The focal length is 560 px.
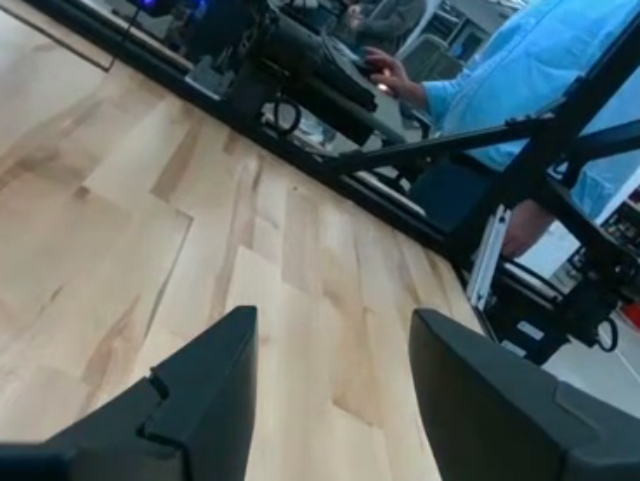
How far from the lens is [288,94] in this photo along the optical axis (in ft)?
2.434

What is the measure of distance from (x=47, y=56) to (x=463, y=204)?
0.601 meters

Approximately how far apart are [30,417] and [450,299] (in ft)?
1.706

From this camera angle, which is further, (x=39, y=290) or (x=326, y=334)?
(x=326, y=334)

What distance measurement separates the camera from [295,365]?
0.381 meters

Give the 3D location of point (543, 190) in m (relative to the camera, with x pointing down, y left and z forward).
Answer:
(-0.071, -0.315, 0.814)

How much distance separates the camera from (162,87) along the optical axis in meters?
0.644

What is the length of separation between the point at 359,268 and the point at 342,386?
19.2 cm

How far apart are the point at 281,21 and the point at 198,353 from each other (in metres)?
0.654

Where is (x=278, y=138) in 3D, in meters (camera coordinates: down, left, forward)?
(-0.134, 0.055, 0.736)

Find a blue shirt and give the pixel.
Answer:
(542,63)

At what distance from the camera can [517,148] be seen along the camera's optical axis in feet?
2.699

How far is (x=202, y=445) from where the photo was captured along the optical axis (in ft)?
0.208

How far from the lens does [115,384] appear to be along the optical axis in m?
0.283

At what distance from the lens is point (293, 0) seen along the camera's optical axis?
0.681 m

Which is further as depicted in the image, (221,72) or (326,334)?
(221,72)

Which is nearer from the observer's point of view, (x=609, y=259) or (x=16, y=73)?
(x=16, y=73)

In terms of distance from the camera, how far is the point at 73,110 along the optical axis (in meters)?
0.462
